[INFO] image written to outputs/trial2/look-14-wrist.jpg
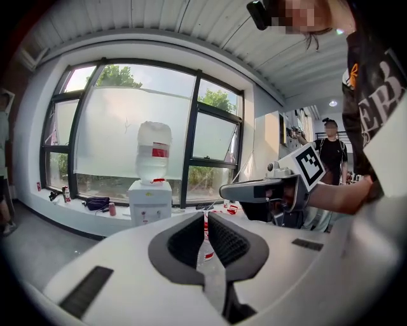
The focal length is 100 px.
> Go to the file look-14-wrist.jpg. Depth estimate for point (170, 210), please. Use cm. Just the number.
67
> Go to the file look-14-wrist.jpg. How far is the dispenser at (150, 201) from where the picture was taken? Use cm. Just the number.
60
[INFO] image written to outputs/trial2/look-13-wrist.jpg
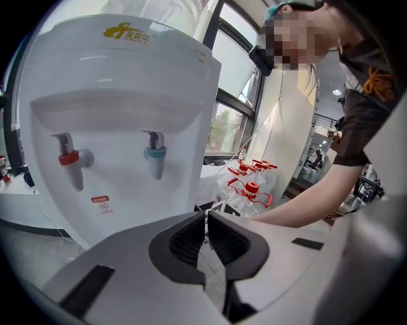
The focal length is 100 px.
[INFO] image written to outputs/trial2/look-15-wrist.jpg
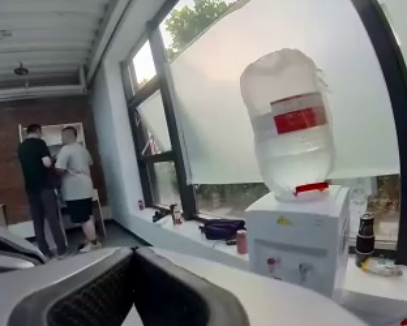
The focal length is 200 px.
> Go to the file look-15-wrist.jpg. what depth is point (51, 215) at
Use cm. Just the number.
187
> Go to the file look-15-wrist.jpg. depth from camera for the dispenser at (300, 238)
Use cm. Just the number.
59
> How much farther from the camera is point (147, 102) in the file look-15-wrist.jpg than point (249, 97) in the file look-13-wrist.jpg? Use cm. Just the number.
131
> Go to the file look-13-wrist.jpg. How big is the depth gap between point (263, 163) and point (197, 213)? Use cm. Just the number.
91
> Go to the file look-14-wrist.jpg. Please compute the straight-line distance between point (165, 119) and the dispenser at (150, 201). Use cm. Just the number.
108
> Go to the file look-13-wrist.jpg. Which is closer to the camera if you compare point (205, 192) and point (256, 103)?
point (205, 192)
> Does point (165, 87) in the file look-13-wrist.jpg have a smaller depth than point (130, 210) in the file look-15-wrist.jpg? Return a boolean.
True
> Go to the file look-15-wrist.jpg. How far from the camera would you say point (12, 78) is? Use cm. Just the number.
208
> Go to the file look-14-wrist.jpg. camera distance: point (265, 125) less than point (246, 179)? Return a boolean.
True
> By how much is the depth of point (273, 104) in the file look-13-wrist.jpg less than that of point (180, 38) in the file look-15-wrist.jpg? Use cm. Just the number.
77
